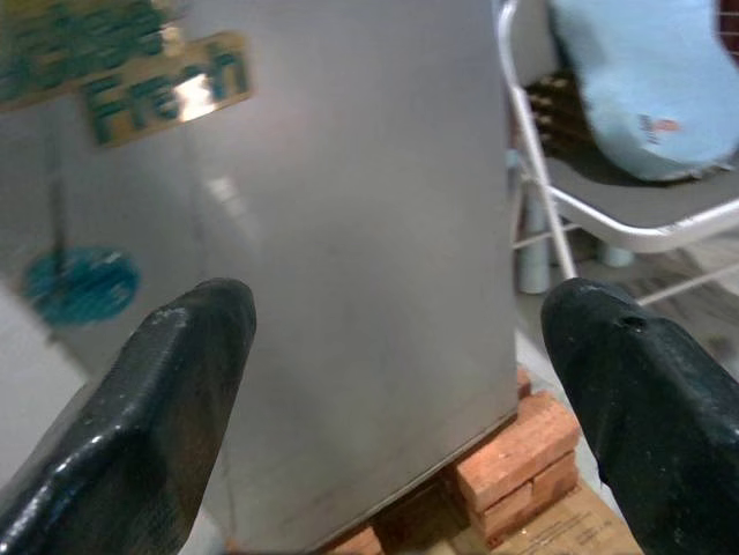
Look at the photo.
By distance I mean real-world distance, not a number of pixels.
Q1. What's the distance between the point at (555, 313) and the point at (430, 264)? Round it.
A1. 38 cm

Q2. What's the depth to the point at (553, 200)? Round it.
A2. Its depth is about 86 cm.

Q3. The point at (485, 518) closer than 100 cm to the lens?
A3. yes

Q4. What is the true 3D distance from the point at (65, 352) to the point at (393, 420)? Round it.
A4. ~36 cm

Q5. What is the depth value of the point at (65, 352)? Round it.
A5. The camera is 35 cm from the point at (65, 352).

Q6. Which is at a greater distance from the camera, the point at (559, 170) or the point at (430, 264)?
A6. It would be the point at (559, 170).

